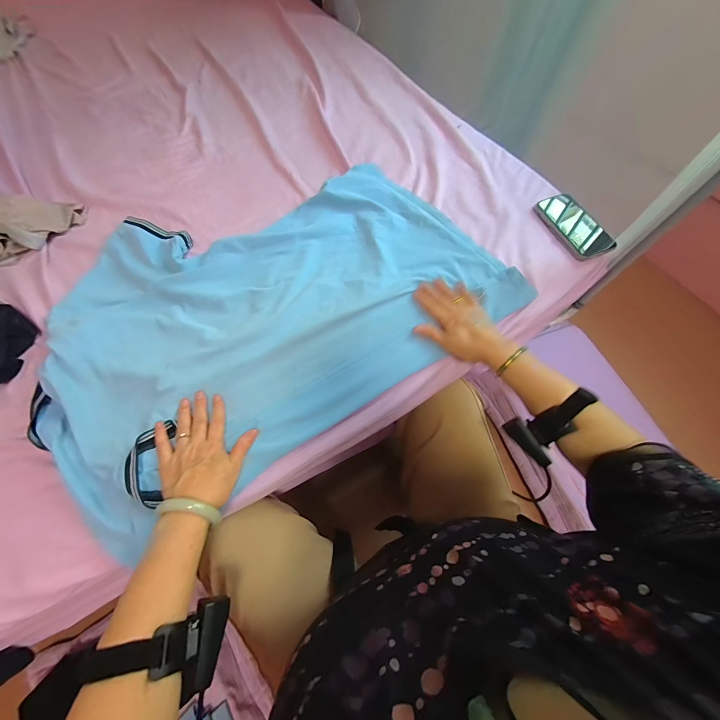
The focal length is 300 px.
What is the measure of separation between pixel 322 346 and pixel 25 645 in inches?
25.25

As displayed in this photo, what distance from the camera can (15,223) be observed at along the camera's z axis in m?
0.540

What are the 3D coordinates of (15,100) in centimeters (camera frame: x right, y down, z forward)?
(-86.3, -64.9, 76.3)

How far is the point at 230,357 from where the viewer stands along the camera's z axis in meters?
0.467

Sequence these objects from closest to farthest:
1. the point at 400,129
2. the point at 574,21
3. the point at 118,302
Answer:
1. the point at 118,302
2. the point at 400,129
3. the point at 574,21

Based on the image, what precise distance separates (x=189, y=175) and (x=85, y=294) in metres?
0.334

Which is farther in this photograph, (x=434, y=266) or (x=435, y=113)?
(x=435, y=113)

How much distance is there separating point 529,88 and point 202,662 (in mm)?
1525

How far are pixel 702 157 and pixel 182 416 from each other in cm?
77.6

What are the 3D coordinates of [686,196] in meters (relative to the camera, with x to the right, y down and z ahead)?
(0.461, -0.231, 0.431)

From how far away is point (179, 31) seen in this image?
917 mm

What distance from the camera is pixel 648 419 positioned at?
0.891 metres

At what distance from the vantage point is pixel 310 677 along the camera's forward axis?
0.211 metres

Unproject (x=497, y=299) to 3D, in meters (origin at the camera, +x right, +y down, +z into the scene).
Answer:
(0.223, -0.098, 0.495)

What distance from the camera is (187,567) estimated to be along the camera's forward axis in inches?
12.16

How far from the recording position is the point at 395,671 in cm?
19.1

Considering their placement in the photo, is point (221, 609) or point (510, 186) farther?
point (510, 186)

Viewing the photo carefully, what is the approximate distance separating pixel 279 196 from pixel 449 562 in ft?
2.195

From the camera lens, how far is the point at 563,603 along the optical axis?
7.43 inches

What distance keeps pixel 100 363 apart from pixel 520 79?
54.66 inches

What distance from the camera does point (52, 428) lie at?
40.7 centimetres

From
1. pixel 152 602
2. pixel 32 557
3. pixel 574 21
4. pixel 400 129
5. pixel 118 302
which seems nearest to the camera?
pixel 152 602

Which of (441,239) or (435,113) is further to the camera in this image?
(435,113)
